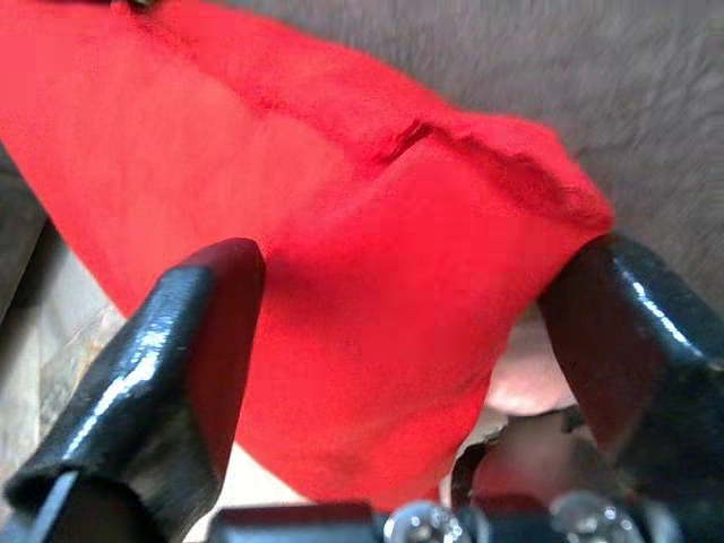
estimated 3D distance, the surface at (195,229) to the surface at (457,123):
88 millimetres
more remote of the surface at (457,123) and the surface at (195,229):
The surface at (195,229)
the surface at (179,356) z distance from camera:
59 millimetres
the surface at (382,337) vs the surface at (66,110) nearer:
The surface at (382,337)
